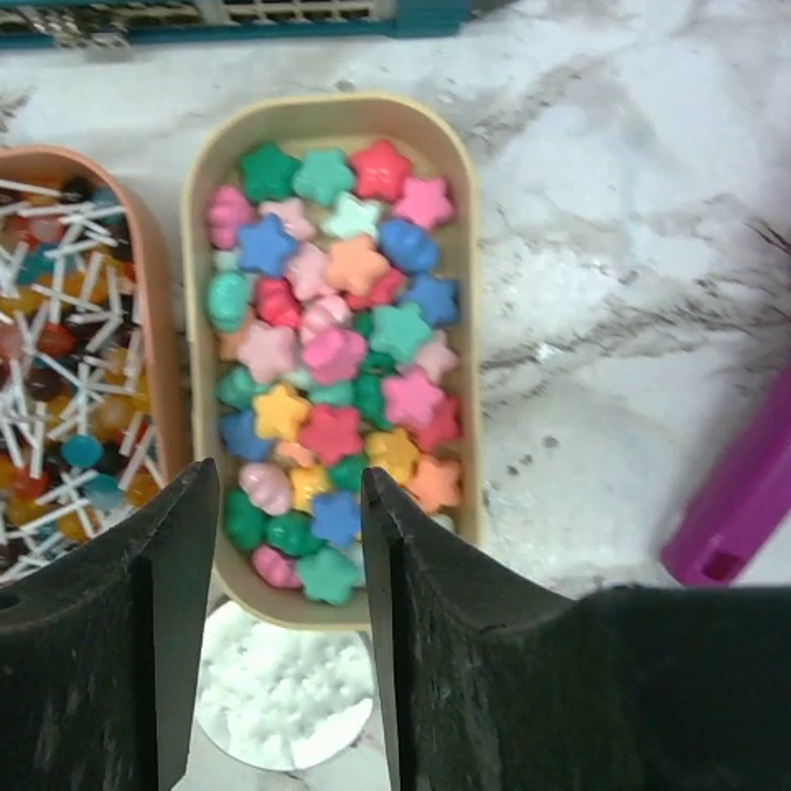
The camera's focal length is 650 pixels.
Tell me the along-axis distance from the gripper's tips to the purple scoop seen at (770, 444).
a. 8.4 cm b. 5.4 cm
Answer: b
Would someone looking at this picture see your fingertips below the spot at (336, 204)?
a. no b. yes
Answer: b
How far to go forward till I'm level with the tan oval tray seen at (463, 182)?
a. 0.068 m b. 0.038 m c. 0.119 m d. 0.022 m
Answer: c
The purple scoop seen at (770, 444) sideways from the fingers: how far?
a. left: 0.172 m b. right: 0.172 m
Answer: b
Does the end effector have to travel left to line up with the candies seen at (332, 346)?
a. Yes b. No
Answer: b
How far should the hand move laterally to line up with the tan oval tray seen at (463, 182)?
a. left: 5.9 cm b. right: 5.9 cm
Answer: b
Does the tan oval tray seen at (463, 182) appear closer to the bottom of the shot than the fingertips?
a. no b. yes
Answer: a
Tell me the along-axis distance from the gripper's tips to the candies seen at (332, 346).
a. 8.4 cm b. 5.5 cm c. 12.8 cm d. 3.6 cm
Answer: a
